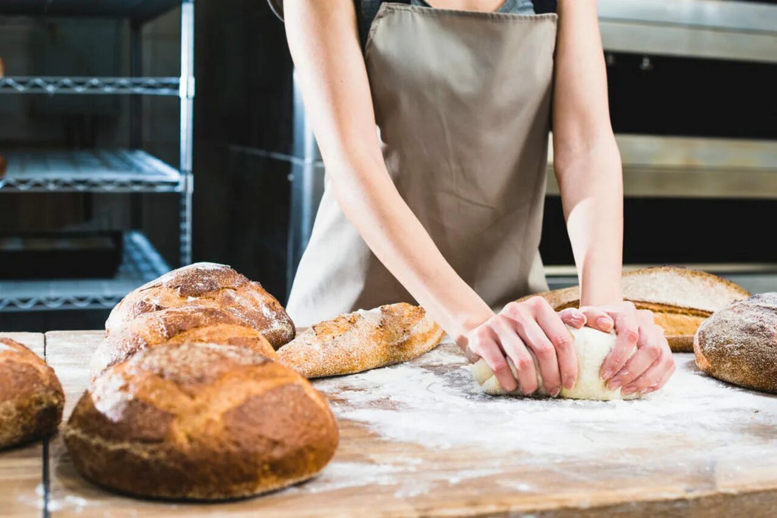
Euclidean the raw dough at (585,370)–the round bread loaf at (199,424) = 48.0 cm.
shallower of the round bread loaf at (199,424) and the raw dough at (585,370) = The round bread loaf.
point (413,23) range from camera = 176.9 cm.
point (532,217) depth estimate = 189.8 cm.
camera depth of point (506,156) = 185.2 cm.
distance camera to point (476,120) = 182.3 cm.
